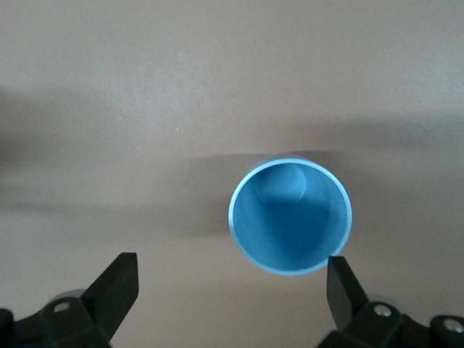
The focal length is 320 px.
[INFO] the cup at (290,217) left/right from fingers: right 4.4 cm
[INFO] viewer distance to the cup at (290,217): 30.0 cm
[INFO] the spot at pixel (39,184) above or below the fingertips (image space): above
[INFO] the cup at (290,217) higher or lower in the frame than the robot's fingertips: higher
